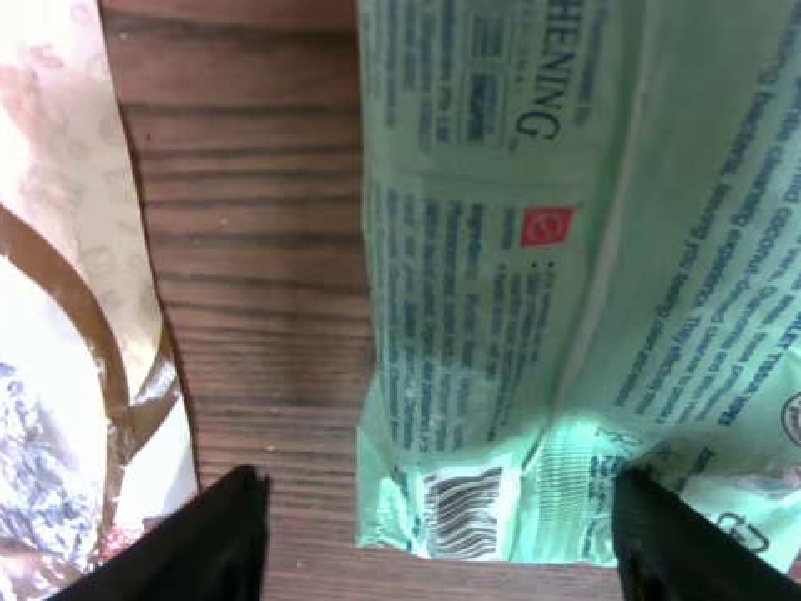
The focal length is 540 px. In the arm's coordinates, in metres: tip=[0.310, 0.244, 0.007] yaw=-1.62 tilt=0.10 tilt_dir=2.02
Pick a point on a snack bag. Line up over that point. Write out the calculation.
Snack bag: at (59, 464)
Where the gripper would land: (451, 496)
Error right in the picture: about -0.076 m
Error up in the picture: about -0.001 m
Picture right, in the arm's axes = (cos(yaw), sin(yaw)) = (cos(-1.62), sin(-1.62)) = (-0.049, -0.999)
Picture up, in the arm's axes = (-sin(yaw), cos(yaw)) = (0.999, -0.049)
Move = error right * picture right + error up * picture up = -0.076 * (-0.049, -0.999) + (-0.001) * (0.999, -0.049) = (0.003, 0.076) m
Goal = tip + move = (0.310, 0.244) + (0.003, 0.076) = (0.313, 0.320) m
Length of the move = sqrt(0.003^2 + 0.076^2) = 0.076 m
Lined up already (within 0.02 m)? 0.076 >= 0.02, so no
